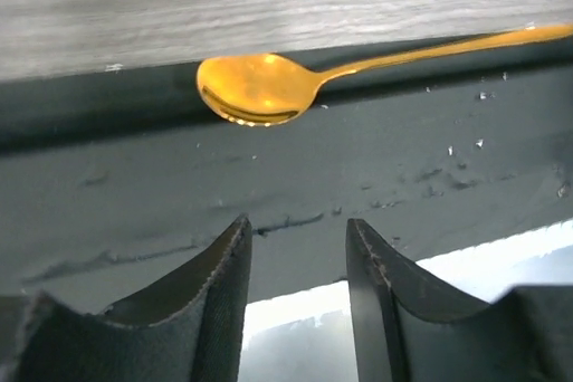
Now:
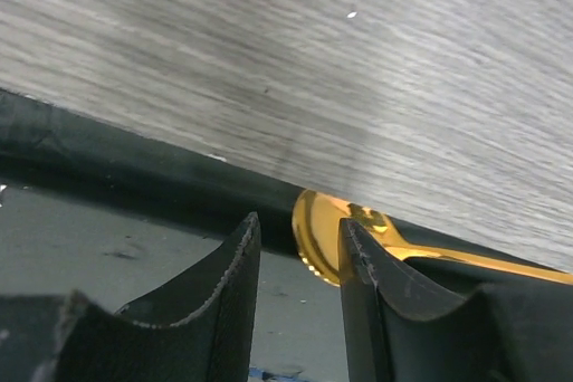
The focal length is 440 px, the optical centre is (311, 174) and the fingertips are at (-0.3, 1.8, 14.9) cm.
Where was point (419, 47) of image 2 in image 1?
out of view
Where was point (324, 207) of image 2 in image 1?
[218, 68]
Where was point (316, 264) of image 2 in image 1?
[238, 115]
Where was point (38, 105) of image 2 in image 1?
out of view
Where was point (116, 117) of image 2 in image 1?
[19, 71]
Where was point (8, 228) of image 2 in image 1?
out of view
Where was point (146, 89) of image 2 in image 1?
[27, 37]
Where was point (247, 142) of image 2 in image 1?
[128, 42]
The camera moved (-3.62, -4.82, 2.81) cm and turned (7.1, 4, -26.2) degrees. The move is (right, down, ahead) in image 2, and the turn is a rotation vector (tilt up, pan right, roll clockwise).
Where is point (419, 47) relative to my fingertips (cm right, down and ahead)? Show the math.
Match in image 1: out of view, so can't triangulate
Depth ≈ 13.7 cm
Right of the camera = (x - centre x) · depth / focal length = (419 - 311) · 13.7 / 440 = 3.4 cm
Down from the camera = (y - centre y) · depth / focal length = (47 - 174) · 13.7 / 440 = -4.0 cm
Offset = (right, down, depth) - fingertips = (3.4, -4.0, 13.7) - (-0.3, 1.8, 14.9) = (3.7, -5.8, -1.2) cm
Would the fingertips close on that exact spot? no
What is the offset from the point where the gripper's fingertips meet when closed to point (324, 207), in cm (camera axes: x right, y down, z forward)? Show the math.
Match in image 1: (218, 68)
Lens distortion: small
Corrected for the turn = (218, 68) rotated by (-7.1, -4, 26.2) degrees = (233, 85)
Shift in y = 85 - 207 = -122 px
Pixels from centre = 85 - 174 = -89 px
Depth = (focal length · move down - pixels from centre · move ahead) / shift = (440 · (-4.82) - (-89) · 2.81) / (-122) = (-2120.8 - (-250.09)) / (-122) = -1870.71 / (-122) = 15.3 cm
Right of the camera = (x - centre x) · depth / focal length = (324 - 311) · 15.3 / 440 = 0.5 cm
Down from the camera = (y - centre y) · depth / focal length = (207 - 174) · 15.3 / 440 = 1.1 cm
Offset = (right, down, depth) - fingertips = (0.5, 1.1, 15.3) - (-0.3, 1.8, 14.9) = (0.8, -0.7, 0.4) cm
Would the fingertips close on that exact spot? maybe
